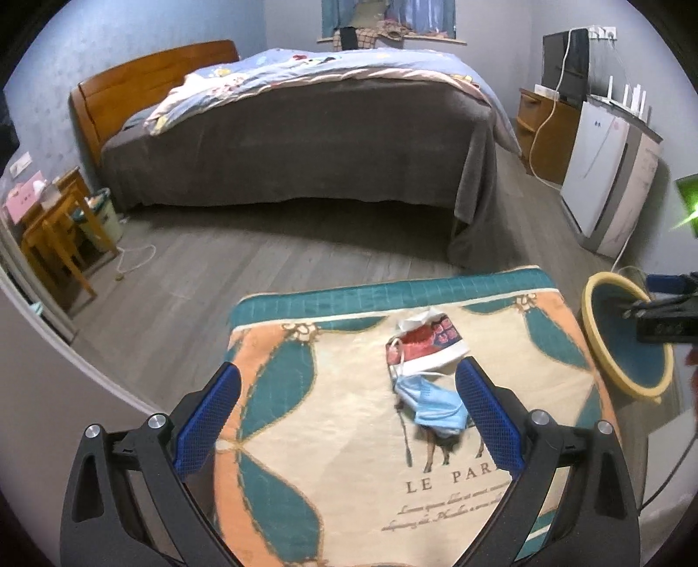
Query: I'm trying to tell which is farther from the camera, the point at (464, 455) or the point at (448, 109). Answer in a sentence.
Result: Between the point at (448, 109) and the point at (464, 455), the one that lies farther from the camera is the point at (448, 109).
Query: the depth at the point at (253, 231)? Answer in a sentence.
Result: The depth at the point at (253, 231) is 0.900 m.
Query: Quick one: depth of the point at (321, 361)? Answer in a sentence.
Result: The depth of the point at (321, 361) is 0.315 m.
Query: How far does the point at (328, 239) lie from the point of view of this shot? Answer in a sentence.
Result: In camera coordinates, the point at (328, 239) has a depth of 0.838 m.
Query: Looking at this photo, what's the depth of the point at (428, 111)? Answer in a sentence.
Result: From the lens, the point at (428, 111) is about 0.518 m away.
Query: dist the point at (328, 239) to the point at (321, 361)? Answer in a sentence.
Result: The distance from the point at (328, 239) to the point at (321, 361) is 0.577 m.
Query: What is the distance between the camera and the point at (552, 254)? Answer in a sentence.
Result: The depth at the point at (552, 254) is 0.747 m.
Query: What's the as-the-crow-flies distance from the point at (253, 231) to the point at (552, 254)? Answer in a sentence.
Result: A string stretched from the point at (253, 231) to the point at (552, 254) would measure 1.069 m.
